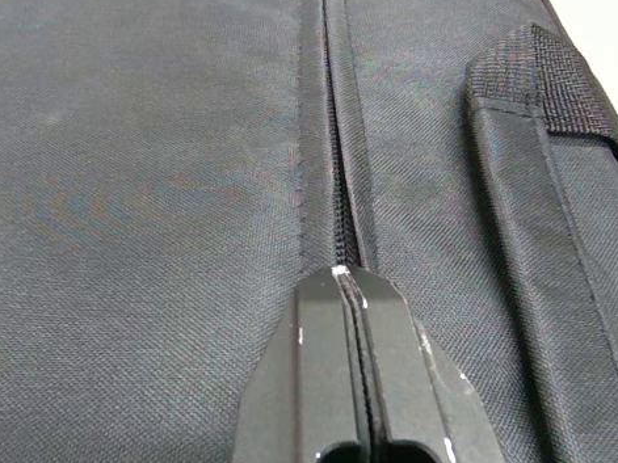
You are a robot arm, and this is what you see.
In this image, the depth of the spot at 572,112 is roughly 14.6 centimetres.
Between the spot at 349,83 and the spot at 293,151, the distance is 3.0 centimetres.
Of the spot at 349,83 and the spot at 83,281, the lower depth value goes to the spot at 83,281.
Of the pair the spot at 324,134 and the spot at 320,51, the one farther out is the spot at 320,51.
The distance from the camera to the spot at 379,113 is 13.6 centimetres.
In camera coordinates, the spot at 293,151 has a depth of 12.8 centimetres.
Straight-line distance, the spot at 379,113 to the spot at 572,112: 5.6 centimetres.
Measured in 3D, the distance from the spot at 83,281 to the spot at 320,51 is 9.5 centimetres.
